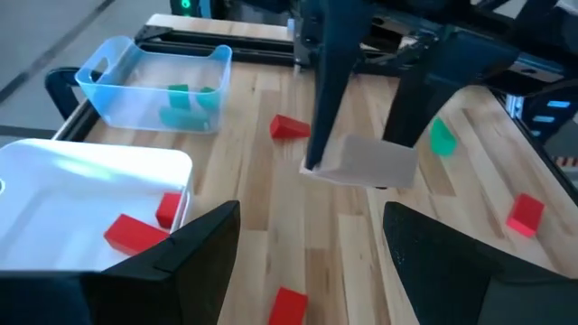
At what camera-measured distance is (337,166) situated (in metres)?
0.135

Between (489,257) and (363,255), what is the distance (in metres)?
0.295

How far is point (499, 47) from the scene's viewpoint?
0.122 metres

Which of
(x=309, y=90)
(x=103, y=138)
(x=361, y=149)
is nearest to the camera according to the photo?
(x=361, y=149)

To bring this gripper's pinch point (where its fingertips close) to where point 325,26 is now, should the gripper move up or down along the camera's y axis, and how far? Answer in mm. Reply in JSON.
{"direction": "up", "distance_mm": 81}

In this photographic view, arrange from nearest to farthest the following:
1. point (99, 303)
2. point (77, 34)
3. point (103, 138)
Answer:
point (99, 303) < point (103, 138) < point (77, 34)

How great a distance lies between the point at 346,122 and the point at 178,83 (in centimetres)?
30.8

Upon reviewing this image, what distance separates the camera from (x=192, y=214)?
14.15 inches

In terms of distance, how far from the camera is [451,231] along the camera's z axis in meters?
0.081

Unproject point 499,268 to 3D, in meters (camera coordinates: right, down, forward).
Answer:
(0.044, 0.022, 0.062)

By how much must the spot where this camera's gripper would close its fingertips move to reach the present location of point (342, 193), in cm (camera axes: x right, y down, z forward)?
(6.1, 2.0, 29.5)

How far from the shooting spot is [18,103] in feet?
5.951

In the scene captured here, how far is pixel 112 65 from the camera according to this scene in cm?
46.6

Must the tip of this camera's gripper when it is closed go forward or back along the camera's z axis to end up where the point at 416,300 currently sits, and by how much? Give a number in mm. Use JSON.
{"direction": "back", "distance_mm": 23}

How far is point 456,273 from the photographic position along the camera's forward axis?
6.9cm

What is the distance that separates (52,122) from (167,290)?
7.252 ft

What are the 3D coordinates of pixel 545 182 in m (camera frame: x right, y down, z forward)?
(0.399, 0.027, 0.453)

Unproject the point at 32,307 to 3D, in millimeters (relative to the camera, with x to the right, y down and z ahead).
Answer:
(-31, 17, 35)

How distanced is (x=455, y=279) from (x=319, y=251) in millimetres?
285

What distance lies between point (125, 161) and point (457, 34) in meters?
0.332

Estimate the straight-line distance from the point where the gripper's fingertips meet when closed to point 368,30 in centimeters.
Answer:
8.4

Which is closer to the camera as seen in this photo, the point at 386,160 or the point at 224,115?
the point at 386,160

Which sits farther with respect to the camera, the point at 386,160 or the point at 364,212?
the point at 364,212

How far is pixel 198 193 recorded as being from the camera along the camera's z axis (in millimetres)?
383

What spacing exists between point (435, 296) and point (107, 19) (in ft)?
11.020

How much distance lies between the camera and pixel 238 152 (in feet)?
1.435

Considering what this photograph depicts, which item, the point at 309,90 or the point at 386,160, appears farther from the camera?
the point at 309,90
